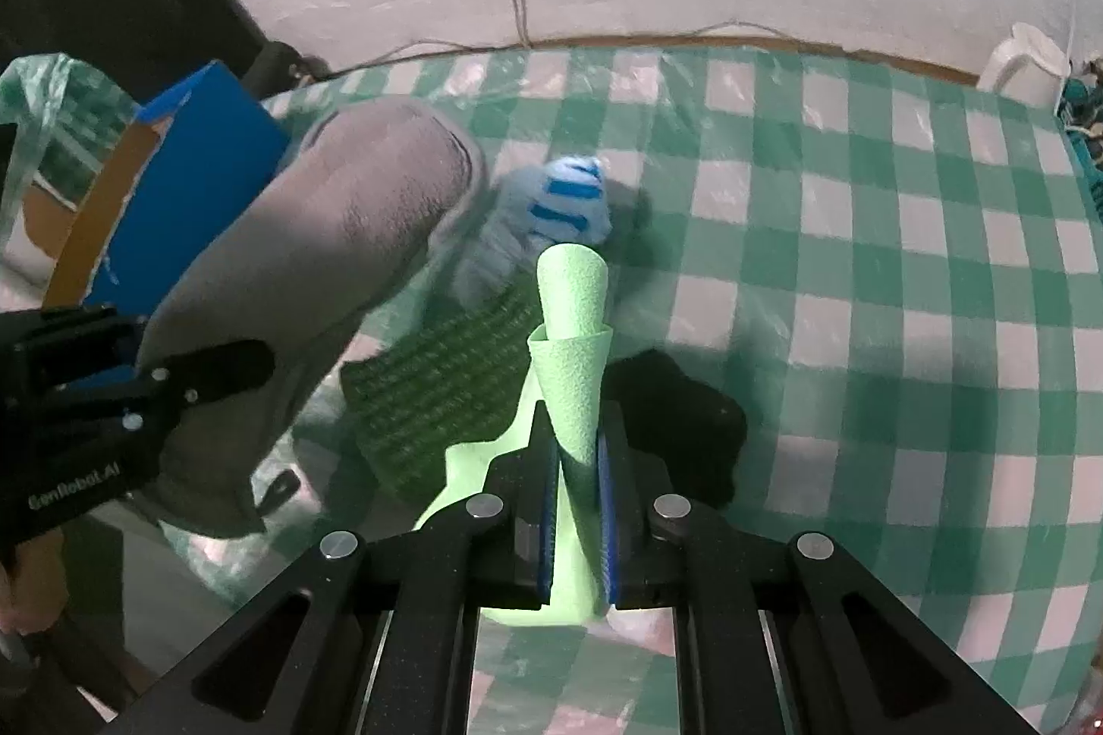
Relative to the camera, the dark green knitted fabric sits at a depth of 187 mm.
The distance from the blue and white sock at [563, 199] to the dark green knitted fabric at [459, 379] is 89 mm.
